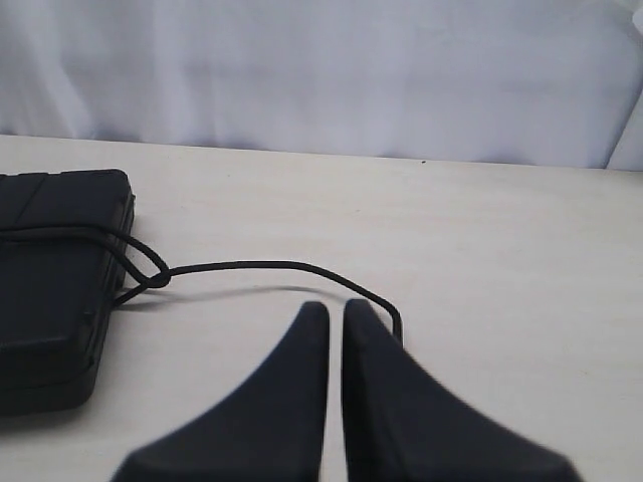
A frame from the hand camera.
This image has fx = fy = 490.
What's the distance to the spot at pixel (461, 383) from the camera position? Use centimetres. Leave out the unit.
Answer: 36.7
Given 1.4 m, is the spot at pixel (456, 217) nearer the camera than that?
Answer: Yes.
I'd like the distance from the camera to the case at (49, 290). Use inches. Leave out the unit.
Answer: 13.2
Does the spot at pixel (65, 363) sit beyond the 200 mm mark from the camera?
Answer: Yes.
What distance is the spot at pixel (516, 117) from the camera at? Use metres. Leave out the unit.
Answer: 0.691
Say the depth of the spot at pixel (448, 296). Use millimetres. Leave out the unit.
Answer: 453
